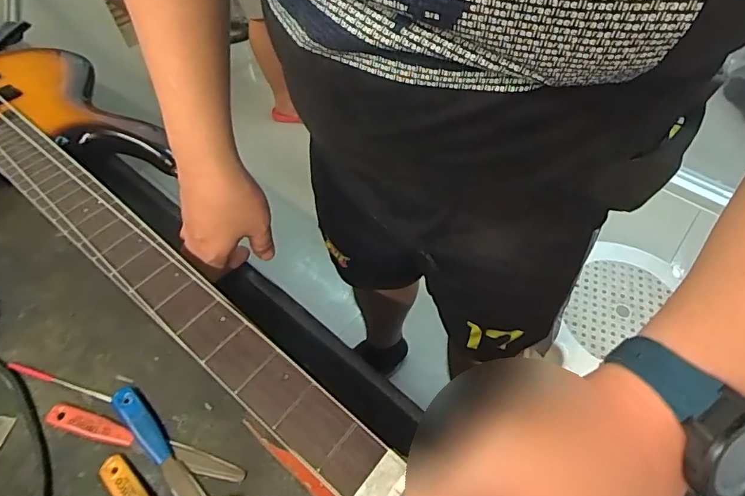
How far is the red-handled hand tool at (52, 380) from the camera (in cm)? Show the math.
Edges: (6, 364), (111, 399)
Physical size across the view ≈ 10.3 cm
Apparent size = √((111 − 6)² + (399 − 364)²) = 111 px
Focal length ≈ 470 px
Depth = focal length × physical size / apparent size = 470 × 10.3 / 111 = 43.6 cm
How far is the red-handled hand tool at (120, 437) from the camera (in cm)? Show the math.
Edges: (48, 411), (244, 477)
Physical size across the view ≈ 17.6 cm
Apparent size = √((244 − 48)² + (477 − 411)²) = 207 px
Depth = focal length × physical size / apparent size = 470 × 17.6 / 207 = 40.0 cm
